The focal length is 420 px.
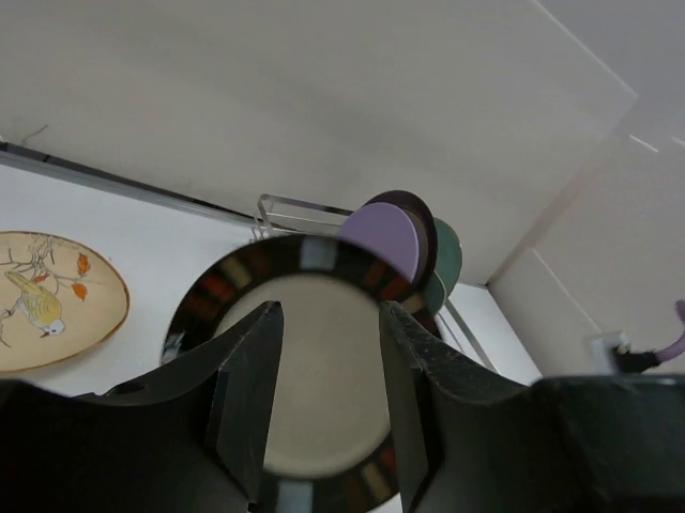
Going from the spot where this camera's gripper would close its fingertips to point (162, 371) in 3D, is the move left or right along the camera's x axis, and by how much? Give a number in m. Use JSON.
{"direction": "left", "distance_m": 0.032}

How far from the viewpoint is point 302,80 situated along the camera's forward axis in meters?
0.672

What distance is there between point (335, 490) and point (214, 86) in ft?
1.933

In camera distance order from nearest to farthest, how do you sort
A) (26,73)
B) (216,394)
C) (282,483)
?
(216,394) < (282,483) < (26,73)

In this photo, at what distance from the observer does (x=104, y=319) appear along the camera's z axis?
48.1 centimetres

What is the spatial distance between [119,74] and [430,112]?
51.3 centimetres

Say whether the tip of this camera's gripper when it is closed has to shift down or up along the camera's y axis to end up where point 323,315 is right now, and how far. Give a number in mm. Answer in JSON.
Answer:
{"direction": "down", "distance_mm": 24}

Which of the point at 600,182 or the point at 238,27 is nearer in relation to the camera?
the point at 238,27

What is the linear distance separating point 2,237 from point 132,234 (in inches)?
6.13

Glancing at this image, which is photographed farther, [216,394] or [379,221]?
[379,221]

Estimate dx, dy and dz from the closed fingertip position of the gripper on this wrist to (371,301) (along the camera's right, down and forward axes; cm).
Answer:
(2.6, 1.3, 16.7)

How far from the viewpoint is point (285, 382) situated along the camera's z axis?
32.0cm

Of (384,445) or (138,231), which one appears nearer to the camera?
(384,445)

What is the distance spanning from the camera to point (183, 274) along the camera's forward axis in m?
0.611

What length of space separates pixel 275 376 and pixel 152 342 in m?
0.432

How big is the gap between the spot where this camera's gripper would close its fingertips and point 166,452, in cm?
9.4

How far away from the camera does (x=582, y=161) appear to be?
0.950 meters

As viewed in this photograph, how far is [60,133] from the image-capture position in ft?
2.074

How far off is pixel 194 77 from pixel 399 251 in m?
0.408

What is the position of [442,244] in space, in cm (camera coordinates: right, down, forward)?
(15.8, -3.0, 68.5)

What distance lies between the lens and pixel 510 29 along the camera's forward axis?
0.702 metres

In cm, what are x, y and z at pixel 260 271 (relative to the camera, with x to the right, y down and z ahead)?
(-6.3, 0.7, 31.2)

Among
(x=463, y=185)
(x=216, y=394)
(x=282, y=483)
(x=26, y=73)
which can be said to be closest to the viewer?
(x=216, y=394)

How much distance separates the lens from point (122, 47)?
57.9cm

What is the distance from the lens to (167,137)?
0.678m

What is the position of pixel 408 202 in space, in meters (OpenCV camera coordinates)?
(0.100, -0.096, 0.671)
